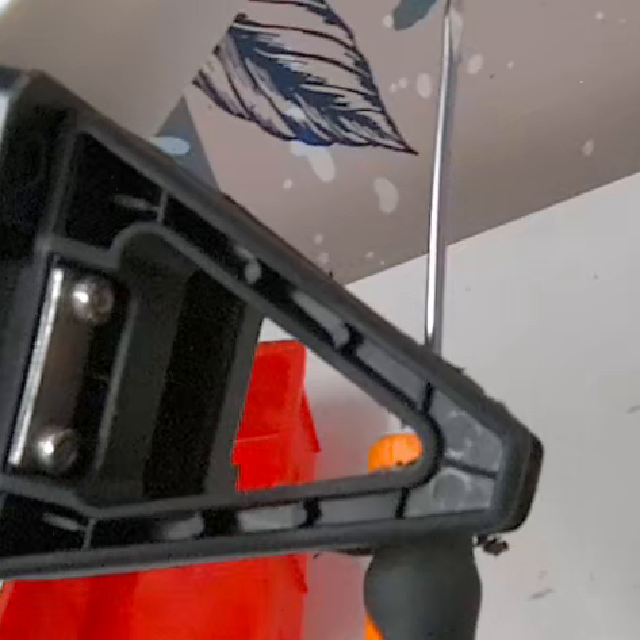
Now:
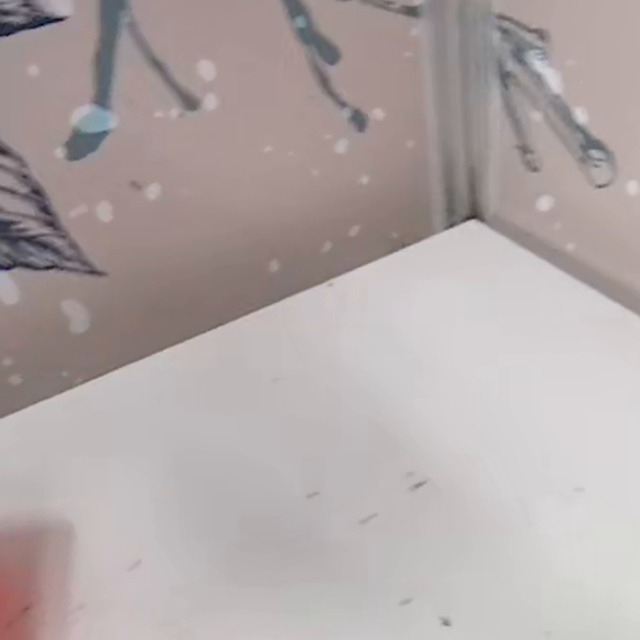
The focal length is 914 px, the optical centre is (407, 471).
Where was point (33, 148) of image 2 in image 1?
[362, 16]
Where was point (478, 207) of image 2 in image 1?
out of view
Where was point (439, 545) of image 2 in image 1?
out of view
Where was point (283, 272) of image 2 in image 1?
[599, 155]
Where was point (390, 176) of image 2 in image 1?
out of view
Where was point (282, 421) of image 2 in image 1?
[601, 323]
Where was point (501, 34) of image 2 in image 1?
out of view
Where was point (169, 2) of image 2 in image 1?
out of view
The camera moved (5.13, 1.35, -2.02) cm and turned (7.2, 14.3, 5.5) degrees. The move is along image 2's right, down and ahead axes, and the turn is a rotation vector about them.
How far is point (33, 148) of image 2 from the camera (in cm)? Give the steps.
Same point in image 1: (362, 16)
Lens distortion: small, but non-square pixels can throw off triangulation
Depth by eye ≈ 61.4 cm
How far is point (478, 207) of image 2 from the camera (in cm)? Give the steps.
Same point in image 1: out of view, so can't triangulate
Depth by eye ≈ 80.4 cm
